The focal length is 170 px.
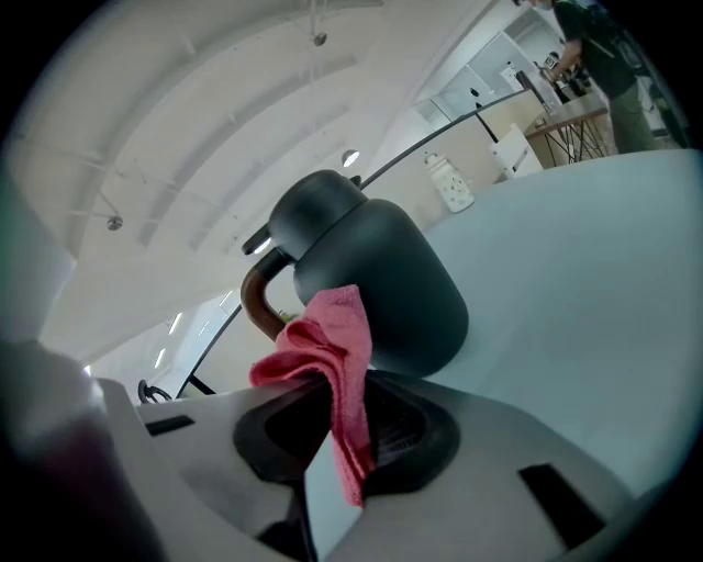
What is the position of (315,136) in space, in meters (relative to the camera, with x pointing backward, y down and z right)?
(-3.262, -3.841, -0.872)

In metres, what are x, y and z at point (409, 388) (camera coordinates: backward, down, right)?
(-0.074, 0.051, 0.030)

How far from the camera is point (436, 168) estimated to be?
369 millimetres

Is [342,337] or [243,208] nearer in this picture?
[342,337]

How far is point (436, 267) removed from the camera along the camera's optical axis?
0.131m

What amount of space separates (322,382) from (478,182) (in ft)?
2.827

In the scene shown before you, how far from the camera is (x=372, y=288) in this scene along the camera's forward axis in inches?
4.54

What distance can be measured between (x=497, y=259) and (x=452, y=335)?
169 millimetres

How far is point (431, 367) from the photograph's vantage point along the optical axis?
136mm

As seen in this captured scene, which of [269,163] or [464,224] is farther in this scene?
[269,163]

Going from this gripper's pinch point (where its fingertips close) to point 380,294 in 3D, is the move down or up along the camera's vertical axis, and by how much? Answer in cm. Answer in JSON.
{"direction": "up", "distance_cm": 4.8}

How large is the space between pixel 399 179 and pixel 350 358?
1.896 feet

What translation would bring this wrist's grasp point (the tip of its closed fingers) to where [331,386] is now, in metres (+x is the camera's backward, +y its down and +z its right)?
(0.016, 0.006, -0.004)

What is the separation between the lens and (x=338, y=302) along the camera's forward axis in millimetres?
110

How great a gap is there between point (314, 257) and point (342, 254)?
0.070 ft

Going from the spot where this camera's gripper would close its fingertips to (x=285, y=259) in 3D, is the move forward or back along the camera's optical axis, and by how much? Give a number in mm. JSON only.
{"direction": "forward", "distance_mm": 33}

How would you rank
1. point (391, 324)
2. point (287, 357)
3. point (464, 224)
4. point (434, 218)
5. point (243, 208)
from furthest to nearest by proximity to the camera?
point (243, 208) → point (434, 218) → point (464, 224) → point (391, 324) → point (287, 357)

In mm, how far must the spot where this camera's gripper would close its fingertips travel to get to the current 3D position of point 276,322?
78

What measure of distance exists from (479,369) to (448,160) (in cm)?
52.2

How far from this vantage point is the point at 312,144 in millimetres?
3422

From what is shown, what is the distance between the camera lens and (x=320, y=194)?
4.42 inches

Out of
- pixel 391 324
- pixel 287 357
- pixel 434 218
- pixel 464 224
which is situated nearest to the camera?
pixel 287 357

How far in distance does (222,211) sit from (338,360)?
4706mm

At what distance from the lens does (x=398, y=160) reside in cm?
47.3

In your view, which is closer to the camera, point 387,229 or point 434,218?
point 387,229

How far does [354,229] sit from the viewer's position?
11.2 cm

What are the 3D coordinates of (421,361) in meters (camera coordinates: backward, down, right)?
(-0.133, 0.065, 0.063)
